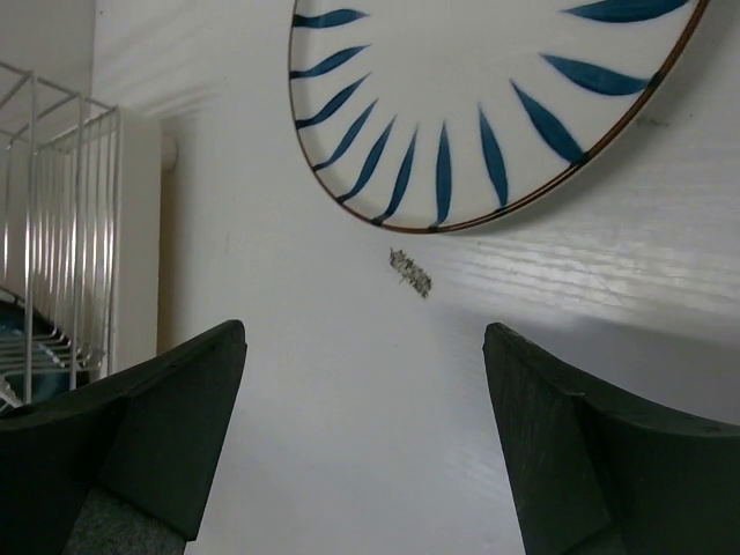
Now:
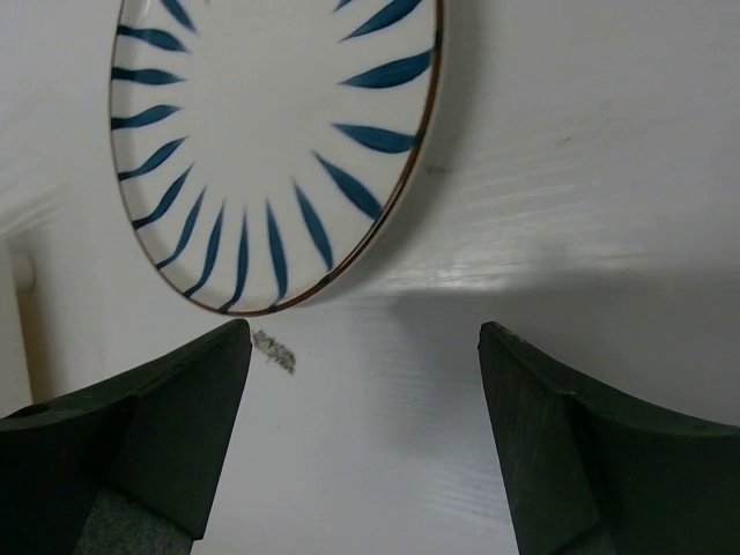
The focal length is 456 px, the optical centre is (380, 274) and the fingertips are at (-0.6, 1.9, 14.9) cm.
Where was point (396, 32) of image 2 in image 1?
out of view
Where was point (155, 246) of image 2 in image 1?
[313, 149]
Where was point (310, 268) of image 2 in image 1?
[479, 199]
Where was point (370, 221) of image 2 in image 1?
[563, 164]
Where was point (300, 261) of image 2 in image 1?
[467, 190]
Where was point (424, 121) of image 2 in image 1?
[668, 64]
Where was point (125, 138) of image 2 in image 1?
[304, 37]
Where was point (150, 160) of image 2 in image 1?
[324, 63]
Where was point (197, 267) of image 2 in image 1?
[351, 176]
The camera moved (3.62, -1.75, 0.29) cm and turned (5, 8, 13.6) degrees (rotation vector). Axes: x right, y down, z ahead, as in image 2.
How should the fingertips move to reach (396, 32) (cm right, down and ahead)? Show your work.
Same point in image 1: out of view, so can't triangulate
Estimated depth ≈ 16.5 cm
Right of the camera = (x - centre x) * depth / focal length = (396 - 380) * 16.5 / 456 = 0.6 cm
Down from the camera = (y - centre y) * depth / focal length = (32 - 274) * 16.5 / 456 = -8.8 cm
From the fingertips = (right, down, depth) - fingertips = (0.6, -8.8, 16.5) - (-0.6, 1.9, 14.9) = (1.2, -10.7, 1.6) cm
Between the fingers? no
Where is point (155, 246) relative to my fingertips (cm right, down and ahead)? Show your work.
Same point in image 1: (313, 149)
Lens distortion: small
With the camera's turn undone = (313, 149) rotated by (-5, -8, -13.6) degrees = (225, 214)
Disparity in x = 225 - 155 = 70 px
Pixels from centre = 225 - 380 = -155 px
Depth = (focal length * move right - pixels from centre * move ahead) / disparity = (456 * 3.62 - (-155) * 0.29) / 70 = (1650.72 - (-44.95)) / 70 = 1695.67 / 70 = 24.2 cm
Right of the camera = (x - centre x) * depth / focal length = (155 - 380) * 24.2 / 456 = -11.9 cm
Down from the camera = (y - centre y) * depth / focal length = (246 - 274) * 24.2 / 456 = -1.5 cm
From the fingertips = (right, down, depth) - fingertips = (-11.9, -1.5, 24.2) - (-0.6, 1.9, 14.9) = (-11.3, -3.4, 9.3) cm
Between the fingers? no
